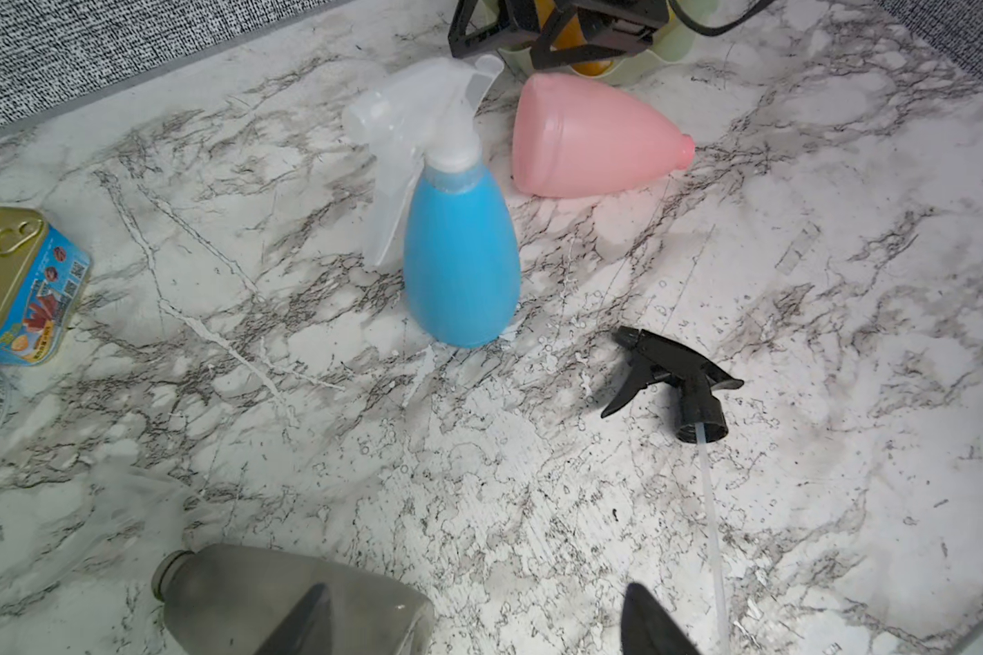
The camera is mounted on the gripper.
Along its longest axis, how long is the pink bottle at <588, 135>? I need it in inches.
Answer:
roughly 5.8 inches
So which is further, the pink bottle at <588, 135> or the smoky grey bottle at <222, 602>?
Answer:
the pink bottle
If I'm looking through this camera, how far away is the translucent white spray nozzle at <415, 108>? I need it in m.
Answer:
roughly 0.185 meters
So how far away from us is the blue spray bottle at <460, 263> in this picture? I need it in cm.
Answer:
roughly 26.1 centimeters
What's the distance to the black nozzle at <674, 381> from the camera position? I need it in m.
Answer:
roughly 0.322 meters
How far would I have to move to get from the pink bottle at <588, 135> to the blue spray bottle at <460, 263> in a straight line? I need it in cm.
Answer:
roughly 16.1 centimeters
